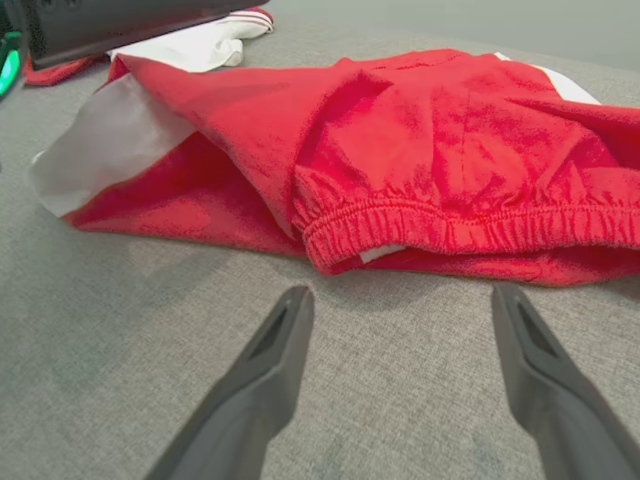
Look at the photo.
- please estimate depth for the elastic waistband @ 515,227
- It's about 173 millimetres away.
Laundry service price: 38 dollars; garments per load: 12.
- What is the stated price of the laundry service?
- 38 dollars
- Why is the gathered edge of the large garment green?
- The gathered edge of the large garment is red, not green.
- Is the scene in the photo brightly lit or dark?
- It is brightly lit.
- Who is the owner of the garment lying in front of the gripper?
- The photo cannot show that.
